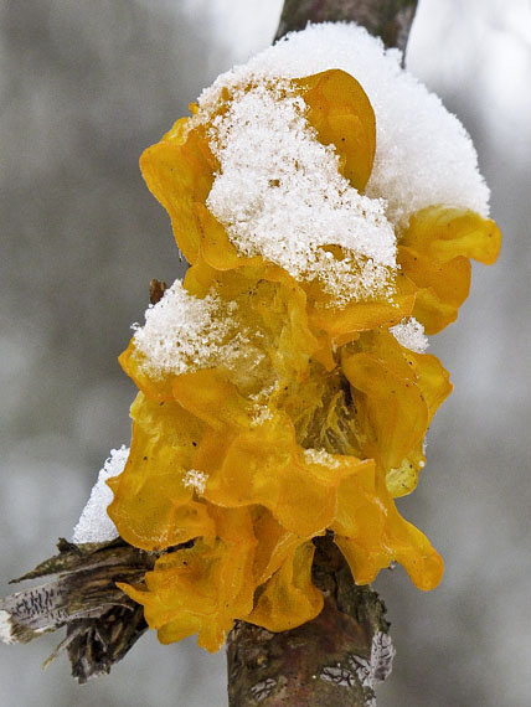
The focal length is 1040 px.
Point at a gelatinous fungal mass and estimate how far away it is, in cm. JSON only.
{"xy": [295, 333], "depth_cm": 10.1}
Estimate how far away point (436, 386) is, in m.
0.11
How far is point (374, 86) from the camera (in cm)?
11.7
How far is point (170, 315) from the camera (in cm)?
10.8
